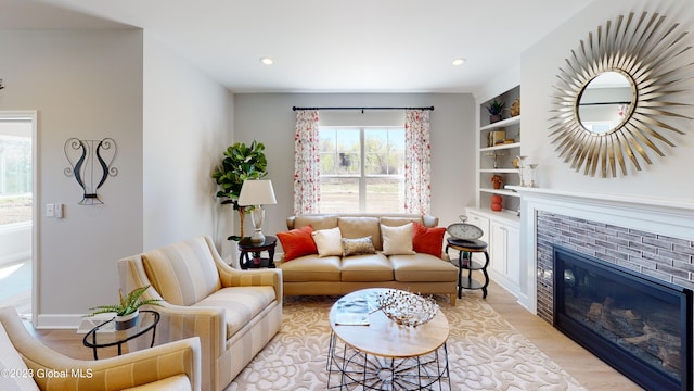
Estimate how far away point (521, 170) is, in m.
3.166
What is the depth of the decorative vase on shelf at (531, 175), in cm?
306.6
